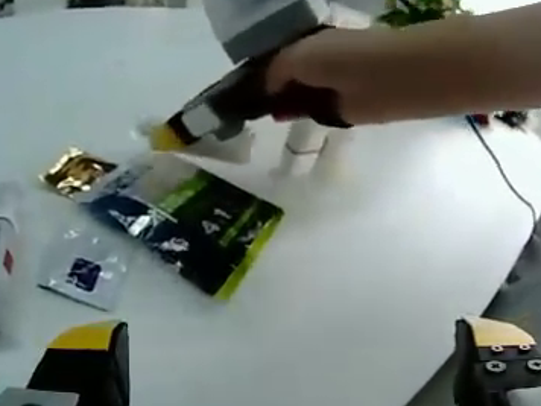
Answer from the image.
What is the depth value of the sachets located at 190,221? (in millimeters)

261

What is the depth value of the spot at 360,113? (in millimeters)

189

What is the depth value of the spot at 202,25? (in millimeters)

810

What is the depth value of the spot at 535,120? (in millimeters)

1273

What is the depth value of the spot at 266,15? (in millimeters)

169

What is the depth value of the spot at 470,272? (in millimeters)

308

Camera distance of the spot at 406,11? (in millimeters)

849

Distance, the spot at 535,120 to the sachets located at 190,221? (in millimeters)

1875

